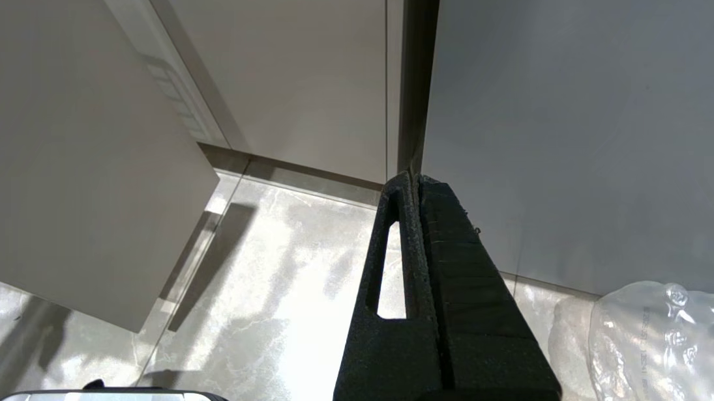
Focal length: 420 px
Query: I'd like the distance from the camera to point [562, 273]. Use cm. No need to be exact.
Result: 72 cm.
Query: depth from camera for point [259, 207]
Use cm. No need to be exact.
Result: 93 cm.
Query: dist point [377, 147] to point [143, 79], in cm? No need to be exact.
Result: 36 cm.
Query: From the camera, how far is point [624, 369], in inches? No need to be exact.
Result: 26 in.
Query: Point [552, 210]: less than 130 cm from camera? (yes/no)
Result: Yes.
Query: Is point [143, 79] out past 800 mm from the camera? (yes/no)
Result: No.
